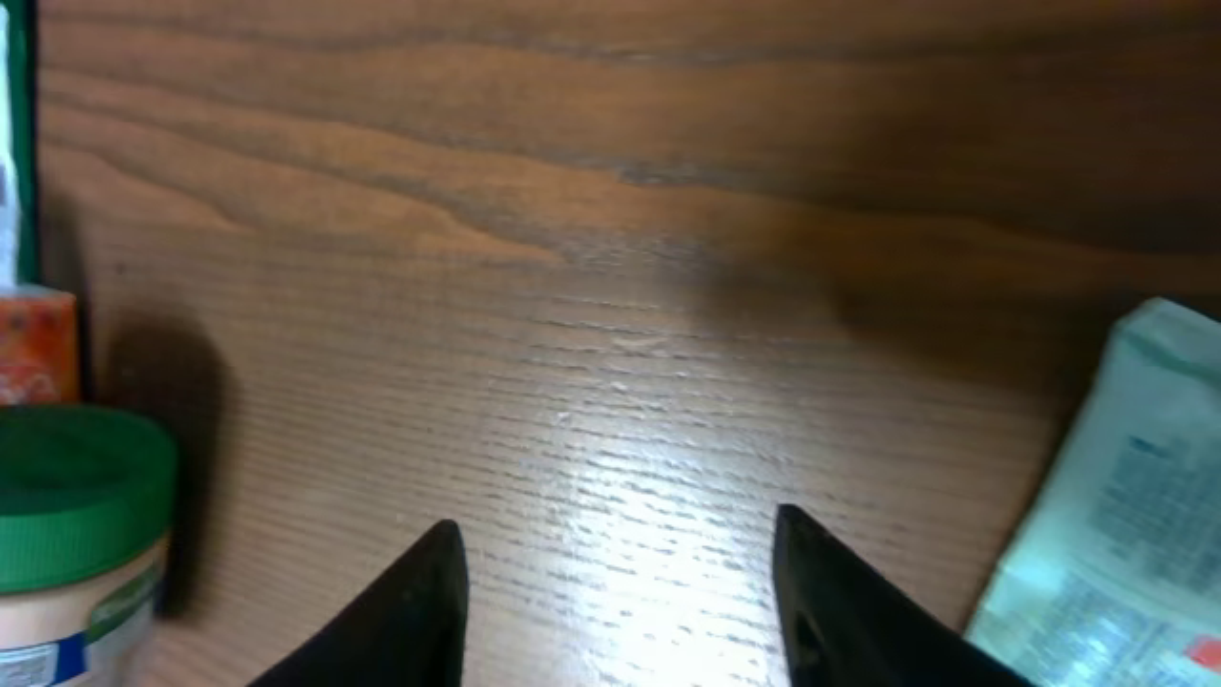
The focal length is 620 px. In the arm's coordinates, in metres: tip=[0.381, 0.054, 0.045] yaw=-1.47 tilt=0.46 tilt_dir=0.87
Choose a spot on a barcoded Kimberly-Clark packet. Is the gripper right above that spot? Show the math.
Barcoded Kimberly-Clark packet: at (1099, 607)
Where the gripper would land: (684, 463)
Offset right in the picture: about 0.080 m
Offset up in the picture: about -0.015 m
Picture right, in the arm's axes = (cos(yaw), sin(yaw)) = (cos(-1.47), sin(-1.47)) = (0.101, -0.995)
Picture up, in the arm's axes = (-sin(yaw), cos(yaw)) = (0.995, 0.101)
Move = offset right * picture right + offset up * picture up = 0.080 * (0.101, -0.995) + (-0.015) * (0.995, 0.101) = (-0.007, -0.081) m
New position = tip + move = (0.381, 0.054) + (-0.007, -0.081) = (0.374, -0.027) m
Length of the move = sqrt((-0.007)^2 + (-0.081)^2) = 0.081 m
Lined up (within 0.02 m)? 0.081 >= 0.02, so no
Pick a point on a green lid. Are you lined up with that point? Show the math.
Green lid: at (86, 457)
Where the gripper would land: (684, 463)
Offset right in the picture: about -0.177 m
Offset up in the picture: about -0.010 m
Picture right, in the arm's axes = (cos(yaw), sin(yaw)) = (cos(-1.47), sin(-1.47)) = (0.101, -0.995)
Picture up, in the arm's axes = (-sin(yaw), cos(yaw)) = (0.995, 0.101)
Move = offset right * picture right + offset up * picture up = -0.177 * (0.101, -0.995) + (-0.010) * (0.995, 0.101) = (-0.028, 0.175) m
New position = tip + move = (0.381, 0.054) + (-0.028, 0.175) = (0.353, 0.229) m
Length of the move = sqrt((-0.028)^2 + 0.175^2) = 0.177 m
Lined up (within 0.02 m)? 0.177 >= 0.02, so no
